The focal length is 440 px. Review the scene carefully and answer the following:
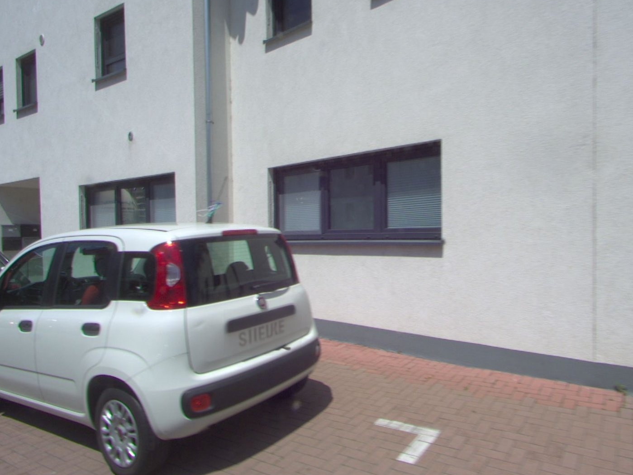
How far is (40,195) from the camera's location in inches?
489

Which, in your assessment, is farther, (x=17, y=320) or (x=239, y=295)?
(x=17, y=320)

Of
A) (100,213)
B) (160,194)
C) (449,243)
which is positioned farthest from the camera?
(100,213)

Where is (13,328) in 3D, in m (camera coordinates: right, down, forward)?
(-2.23, 0.65, 3.55)

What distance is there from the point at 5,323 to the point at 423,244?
3.76m

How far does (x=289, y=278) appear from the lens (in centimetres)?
353

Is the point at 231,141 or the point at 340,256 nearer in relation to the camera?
the point at 340,256

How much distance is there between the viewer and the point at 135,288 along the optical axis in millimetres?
3383

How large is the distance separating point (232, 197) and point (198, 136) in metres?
1.04

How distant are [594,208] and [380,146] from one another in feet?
8.09

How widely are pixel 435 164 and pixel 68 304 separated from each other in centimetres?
380

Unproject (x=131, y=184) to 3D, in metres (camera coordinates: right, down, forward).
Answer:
(-3.27, -0.89, 8.35)

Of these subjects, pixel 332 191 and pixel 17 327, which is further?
pixel 332 191

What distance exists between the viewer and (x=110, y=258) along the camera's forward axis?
11.1 feet

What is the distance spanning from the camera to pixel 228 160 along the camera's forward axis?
24.2ft

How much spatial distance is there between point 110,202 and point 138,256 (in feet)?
21.4

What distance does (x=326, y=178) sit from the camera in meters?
6.22

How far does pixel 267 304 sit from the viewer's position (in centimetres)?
312

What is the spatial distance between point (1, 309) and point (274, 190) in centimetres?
379

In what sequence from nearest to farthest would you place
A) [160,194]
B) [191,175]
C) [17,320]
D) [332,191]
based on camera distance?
[17,320], [332,191], [191,175], [160,194]

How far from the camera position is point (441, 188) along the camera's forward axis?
4.97 meters

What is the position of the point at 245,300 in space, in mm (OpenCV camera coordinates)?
(-467, 408, 3034)

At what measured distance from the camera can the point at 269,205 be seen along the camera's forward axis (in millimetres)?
6831
